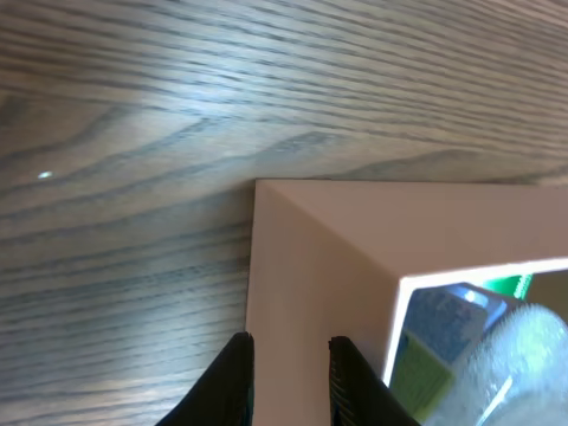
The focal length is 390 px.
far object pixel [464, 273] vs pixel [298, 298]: pixel [298, 298]
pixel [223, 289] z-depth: 17.8 cm
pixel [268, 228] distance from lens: 15.5 cm
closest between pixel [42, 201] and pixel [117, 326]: pixel [42, 201]
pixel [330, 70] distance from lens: 16.6 cm
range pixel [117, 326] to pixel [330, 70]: 14.3 cm
